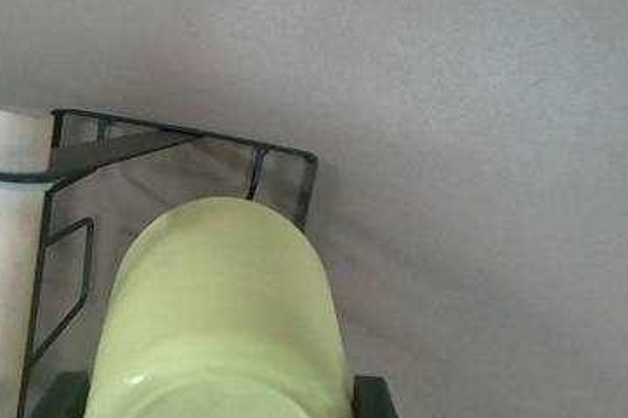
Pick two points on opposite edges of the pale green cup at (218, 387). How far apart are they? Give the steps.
Actual size ≈ 5.2 cm
Endpoints: (92, 387), (347, 387)
Size in the image = 347 - 92 = 255 px
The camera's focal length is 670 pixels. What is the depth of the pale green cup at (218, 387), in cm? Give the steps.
Distance = focal length * actual size / size in the image = 670 * 5.2 / 255 = 13.7 cm
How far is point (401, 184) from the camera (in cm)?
31.9
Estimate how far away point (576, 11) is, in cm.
30.3
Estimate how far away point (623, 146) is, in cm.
30.6
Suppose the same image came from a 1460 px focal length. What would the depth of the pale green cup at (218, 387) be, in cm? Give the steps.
Distance = focal length * actual size / size in the image = 1460 * 5.2 / 255 = 29.8 cm
